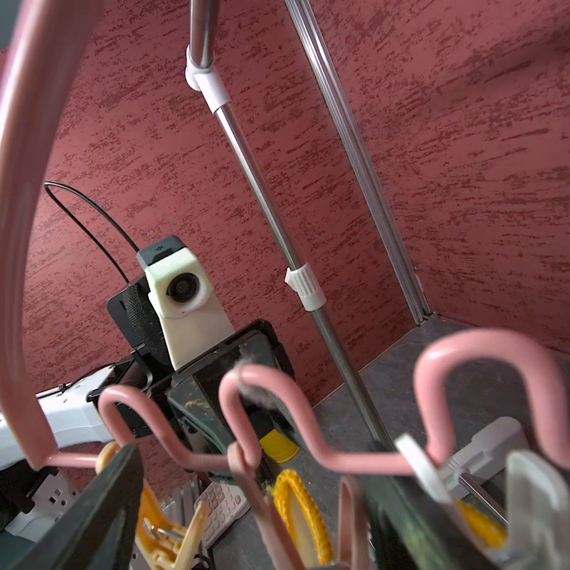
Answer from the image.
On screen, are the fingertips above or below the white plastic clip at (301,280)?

below

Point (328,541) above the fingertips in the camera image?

no

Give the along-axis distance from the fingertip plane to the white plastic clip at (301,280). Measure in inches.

10.8

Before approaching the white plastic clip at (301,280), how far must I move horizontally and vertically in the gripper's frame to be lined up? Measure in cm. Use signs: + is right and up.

5.7, -8.1

